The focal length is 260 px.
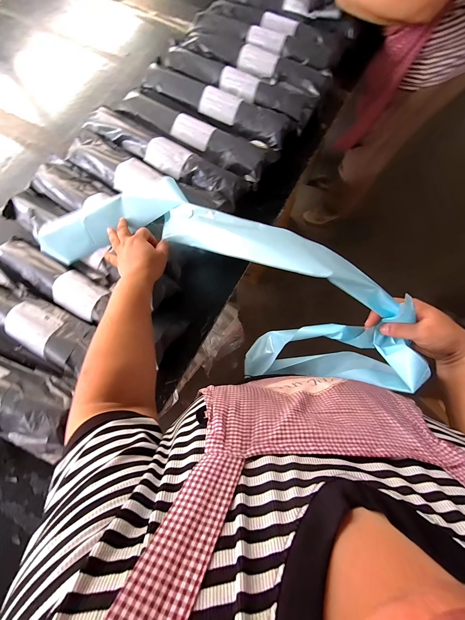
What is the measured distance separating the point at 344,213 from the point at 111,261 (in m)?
1.367

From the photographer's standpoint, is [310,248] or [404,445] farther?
[310,248]

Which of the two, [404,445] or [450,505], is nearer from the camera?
[450,505]

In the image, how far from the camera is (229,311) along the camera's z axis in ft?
3.400

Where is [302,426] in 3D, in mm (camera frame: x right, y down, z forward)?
(68, 113, 248)

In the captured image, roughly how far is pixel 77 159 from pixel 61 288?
1.065 ft

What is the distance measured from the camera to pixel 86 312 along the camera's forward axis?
1.645 ft

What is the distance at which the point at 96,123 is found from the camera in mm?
625

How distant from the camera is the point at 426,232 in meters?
1.226

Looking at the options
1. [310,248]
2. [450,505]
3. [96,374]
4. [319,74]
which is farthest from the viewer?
[319,74]

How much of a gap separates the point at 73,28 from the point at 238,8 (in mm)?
526

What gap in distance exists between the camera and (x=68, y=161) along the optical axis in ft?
1.995

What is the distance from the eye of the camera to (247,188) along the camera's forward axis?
1.998 feet

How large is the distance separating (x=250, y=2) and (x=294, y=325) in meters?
1.214

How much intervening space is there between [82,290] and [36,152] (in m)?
0.463

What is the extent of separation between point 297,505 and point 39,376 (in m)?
0.524

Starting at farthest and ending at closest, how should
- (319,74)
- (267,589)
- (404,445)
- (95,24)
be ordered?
1. (95,24)
2. (319,74)
3. (404,445)
4. (267,589)

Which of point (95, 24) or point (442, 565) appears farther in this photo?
point (95, 24)

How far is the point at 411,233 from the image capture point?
1295 millimetres

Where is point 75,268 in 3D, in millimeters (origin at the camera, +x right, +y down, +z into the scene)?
(-327, -86, 531)

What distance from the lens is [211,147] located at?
609 millimetres

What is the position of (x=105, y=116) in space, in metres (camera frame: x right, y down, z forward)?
(-0.308, -0.468, 0.618)

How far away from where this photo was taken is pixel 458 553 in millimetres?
159
